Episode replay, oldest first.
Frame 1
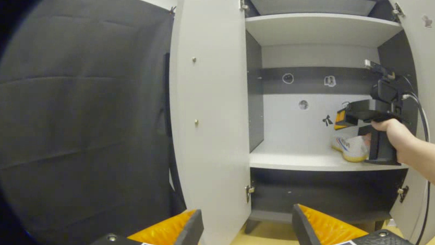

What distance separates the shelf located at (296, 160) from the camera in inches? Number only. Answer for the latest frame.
15.6
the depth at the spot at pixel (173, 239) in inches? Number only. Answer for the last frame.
3.7
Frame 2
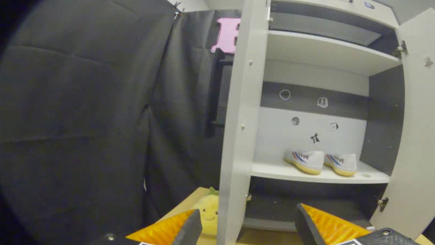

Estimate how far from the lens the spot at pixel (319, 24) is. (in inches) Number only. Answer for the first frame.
15.1
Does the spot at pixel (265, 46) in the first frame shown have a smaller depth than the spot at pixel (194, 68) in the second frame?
yes
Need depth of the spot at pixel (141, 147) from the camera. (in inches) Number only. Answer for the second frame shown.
30.6
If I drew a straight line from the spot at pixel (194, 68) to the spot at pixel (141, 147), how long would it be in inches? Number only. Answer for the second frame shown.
19.4
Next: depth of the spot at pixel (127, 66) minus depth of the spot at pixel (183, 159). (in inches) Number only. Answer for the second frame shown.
-7.4
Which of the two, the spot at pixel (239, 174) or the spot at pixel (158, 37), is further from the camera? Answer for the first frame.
spot at pixel (158, 37)
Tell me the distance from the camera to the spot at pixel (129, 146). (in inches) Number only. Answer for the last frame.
27.1
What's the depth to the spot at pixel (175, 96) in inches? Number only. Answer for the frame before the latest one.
8.1
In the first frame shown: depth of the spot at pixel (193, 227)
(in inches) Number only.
4.6
